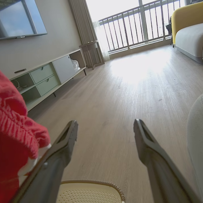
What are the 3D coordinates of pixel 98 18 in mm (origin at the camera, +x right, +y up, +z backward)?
(-64, 2047, -3417)

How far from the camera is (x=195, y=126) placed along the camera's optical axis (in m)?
0.42

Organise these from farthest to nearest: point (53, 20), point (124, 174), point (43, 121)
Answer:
point (53, 20) → point (43, 121) → point (124, 174)

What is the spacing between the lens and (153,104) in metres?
1.11

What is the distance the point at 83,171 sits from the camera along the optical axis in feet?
2.41

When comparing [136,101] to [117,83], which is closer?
[136,101]

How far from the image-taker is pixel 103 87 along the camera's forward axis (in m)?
1.83

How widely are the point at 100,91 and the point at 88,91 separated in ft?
0.61

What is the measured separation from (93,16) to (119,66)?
157.2cm

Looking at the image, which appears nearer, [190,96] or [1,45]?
[190,96]

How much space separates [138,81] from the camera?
1.64 m

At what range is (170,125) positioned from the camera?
2.766 feet

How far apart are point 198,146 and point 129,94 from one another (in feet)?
3.35

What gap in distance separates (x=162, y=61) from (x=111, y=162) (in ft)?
6.11

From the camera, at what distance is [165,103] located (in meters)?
1.07

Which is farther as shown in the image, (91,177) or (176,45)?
(176,45)

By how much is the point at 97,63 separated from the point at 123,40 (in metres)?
0.94

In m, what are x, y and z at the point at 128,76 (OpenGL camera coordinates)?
(0.377, 0.346, -1.926)

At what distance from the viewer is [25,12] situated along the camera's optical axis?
1921 mm

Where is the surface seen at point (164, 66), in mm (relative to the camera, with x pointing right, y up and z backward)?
(838, 467, -1847)

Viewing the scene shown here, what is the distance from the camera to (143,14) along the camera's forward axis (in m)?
3.20

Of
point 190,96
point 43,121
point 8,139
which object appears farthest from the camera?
point 43,121

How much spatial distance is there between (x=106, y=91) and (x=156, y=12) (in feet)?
8.86
